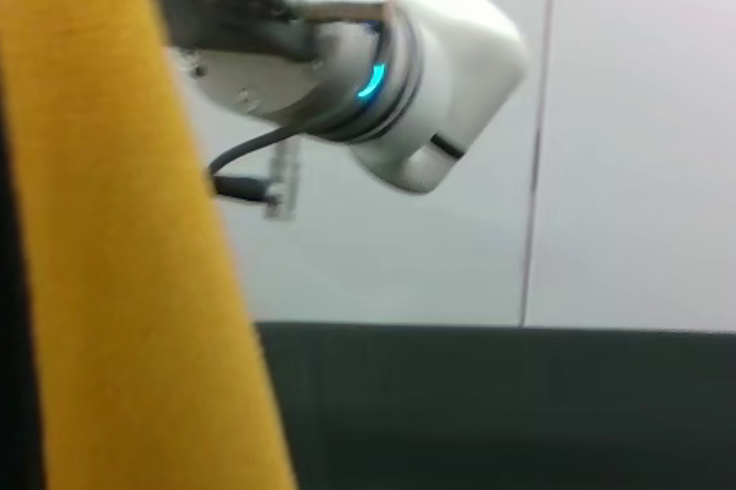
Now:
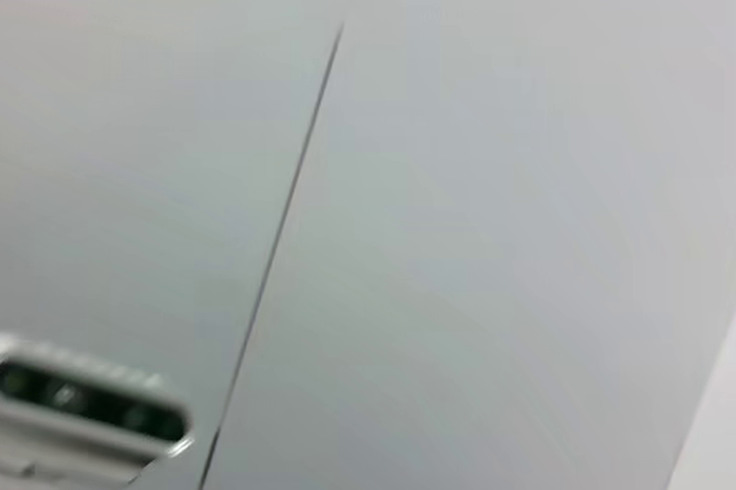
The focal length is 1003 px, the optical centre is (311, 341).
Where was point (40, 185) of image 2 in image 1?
out of view
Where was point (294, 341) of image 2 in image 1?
[599, 5]
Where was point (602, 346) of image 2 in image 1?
out of view
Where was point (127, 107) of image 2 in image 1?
out of view
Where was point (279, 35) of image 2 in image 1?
out of view
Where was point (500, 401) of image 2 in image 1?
out of view
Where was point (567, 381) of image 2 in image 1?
out of view
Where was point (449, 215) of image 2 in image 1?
out of view
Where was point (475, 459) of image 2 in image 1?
out of view
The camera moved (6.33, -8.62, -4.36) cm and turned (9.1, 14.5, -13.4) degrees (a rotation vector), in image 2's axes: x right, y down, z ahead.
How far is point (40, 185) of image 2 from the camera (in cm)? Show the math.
Match in image 1: out of view, so can't triangulate
Estimated depth ≈ 74.4 cm
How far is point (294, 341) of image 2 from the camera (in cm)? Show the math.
Match in image 1: (599, 5)
Lens distortion: small
Corrected for the turn = (599, 5) rotated by (-9.1, -14.5, 13.4) degrees = (380, 226)
Parallax in y = 226 - 341 = -115 px
Pixels from centre = 226 - 341 = -115 px
Depth = (focal length * move down - pixels from centre * move ahead) / parallax = (1003 * (-8.62) - (-115) * (-4.36)) / (-115) = (-8645.86 - 501.4) / (-115) = -9147.26 / (-115) = 79.5 cm
